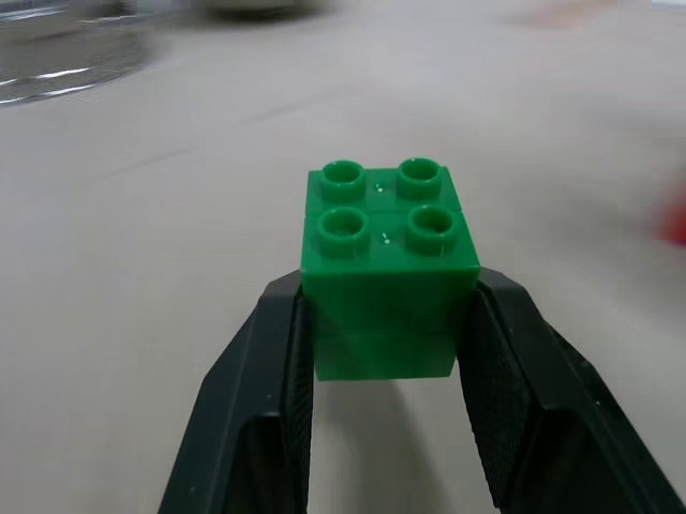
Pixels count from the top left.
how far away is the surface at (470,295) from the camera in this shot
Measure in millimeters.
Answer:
Somewhere near 80mm.
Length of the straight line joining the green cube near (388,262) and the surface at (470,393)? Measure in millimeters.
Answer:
About 32mm.
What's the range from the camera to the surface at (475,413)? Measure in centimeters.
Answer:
That's 7.9cm.
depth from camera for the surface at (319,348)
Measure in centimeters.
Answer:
Depth: 9.2cm.
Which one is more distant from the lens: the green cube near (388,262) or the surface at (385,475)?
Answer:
I think the surface at (385,475).
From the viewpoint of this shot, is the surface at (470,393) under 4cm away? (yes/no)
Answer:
no
